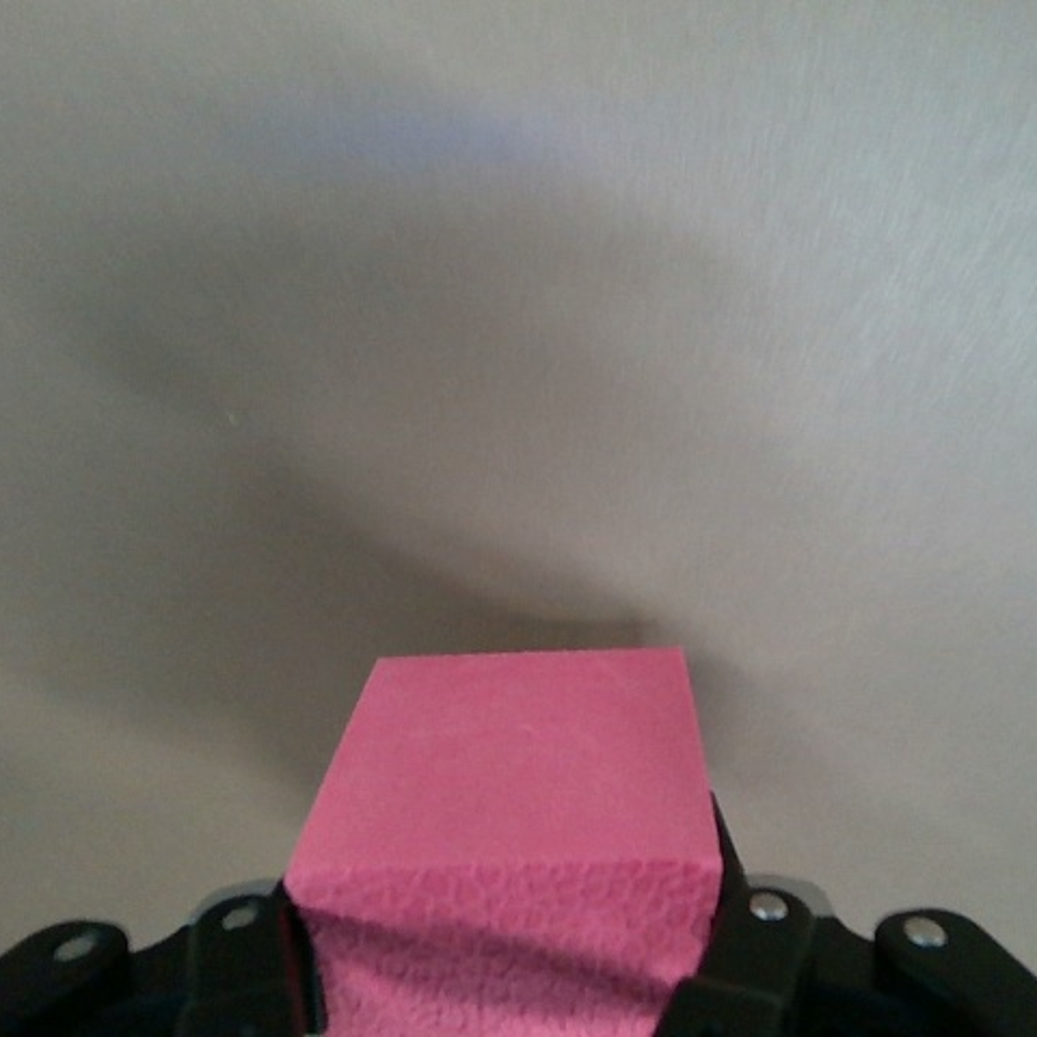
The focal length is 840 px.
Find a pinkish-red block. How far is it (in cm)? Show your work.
Pixel: (506, 863)
Edge pixels: (301, 842), (716, 842)
Apparent span = 716 - 301 = 415 px
Real span ≈ 5.9 cm
Depth = focal length × real span / apparent span = 840 × 5.9 / 415 = 11.9 cm
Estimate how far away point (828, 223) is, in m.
0.152
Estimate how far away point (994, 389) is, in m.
0.159
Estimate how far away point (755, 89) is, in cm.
14.5
